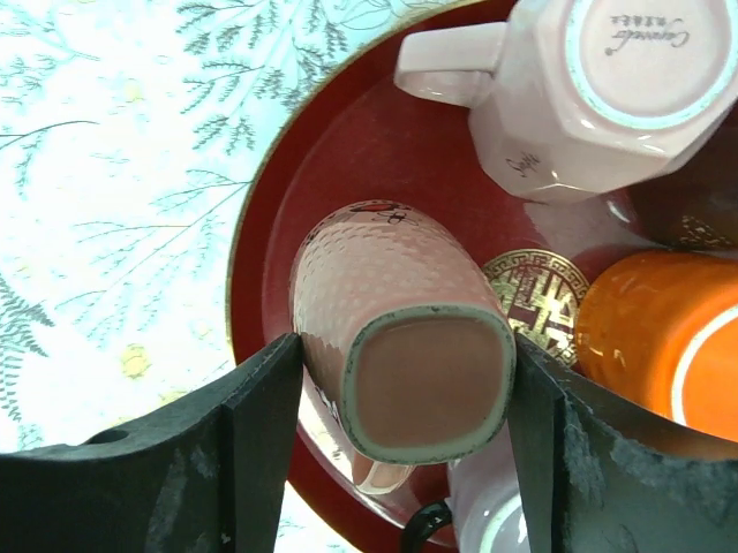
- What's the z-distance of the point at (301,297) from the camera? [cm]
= 15.0
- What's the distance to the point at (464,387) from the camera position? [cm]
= 11.8
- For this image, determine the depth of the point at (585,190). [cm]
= 16.7
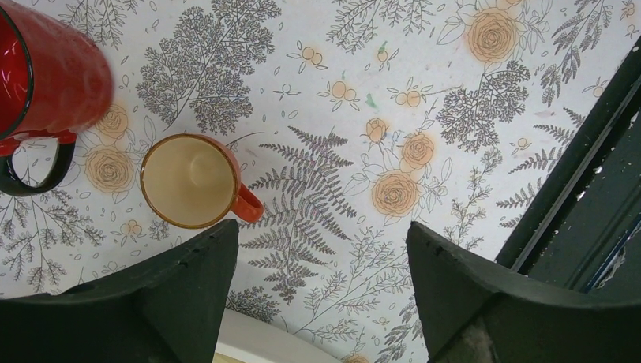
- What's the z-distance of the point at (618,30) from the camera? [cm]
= 26.9
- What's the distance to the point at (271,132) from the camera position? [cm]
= 27.7
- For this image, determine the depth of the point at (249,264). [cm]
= 29.9
